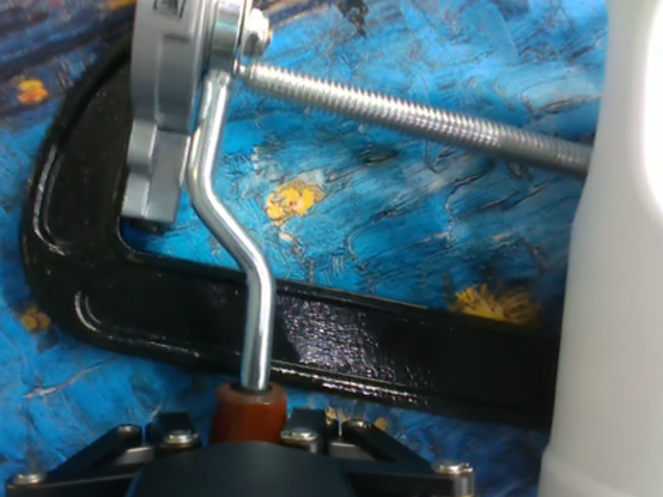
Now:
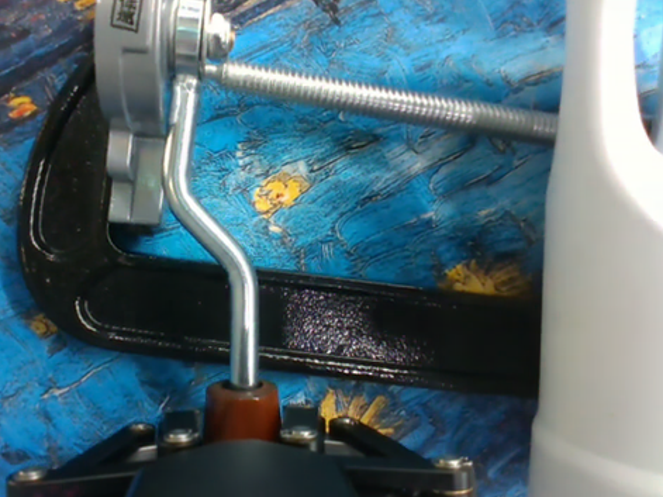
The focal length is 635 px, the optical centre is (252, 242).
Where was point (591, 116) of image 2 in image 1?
[628, 140]
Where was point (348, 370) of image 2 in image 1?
[351, 389]
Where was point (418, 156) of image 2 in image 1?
[436, 175]
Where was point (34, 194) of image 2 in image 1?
[42, 182]
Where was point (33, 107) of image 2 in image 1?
[43, 92]
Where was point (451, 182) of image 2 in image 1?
[467, 204]
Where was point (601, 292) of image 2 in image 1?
[630, 319]
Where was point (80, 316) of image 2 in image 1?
[79, 312]
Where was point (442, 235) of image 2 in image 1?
[456, 257]
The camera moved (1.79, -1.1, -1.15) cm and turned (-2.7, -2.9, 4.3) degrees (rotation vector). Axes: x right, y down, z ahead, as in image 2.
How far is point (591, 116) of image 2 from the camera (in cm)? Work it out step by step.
Match in image 1: (628, 140)
Lens distortion: small
With the camera's turn undone = (628, 140) rotated by (2.7, 2.9, -4.3) degrees = (666, 75)
Shift in x = 666 - 591 = 75 px
Pixels from centre = 666 - 252 = 414 px
Depth = (focal length * move right - pixels from centre * move ahead) / shift = (635 * 1.79 - 414 * (-1.15)) / 75 = (1136.65 - (-476.1)) / 75 = 1612.75 / 75 = 21.5 cm
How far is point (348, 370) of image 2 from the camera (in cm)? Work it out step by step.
Match in image 1: (351, 389)
Lens distortion: small
With the camera's turn undone = (351, 389) rotated by (2.7, 2.9, -4.3) degrees = (393, 350)
Shift in x = 393 - 348 = 45 px
Pixels from centre = 393 - 252 = 141 px
Depth = (focal length * move right - pixels from centre * move ahead) / shift = (635 * 1.79 - 141 * (-1.15)) / 45 = (1136.65 - (-162.15)) / 45 = 1298.8 / 45 = 28.9 cm
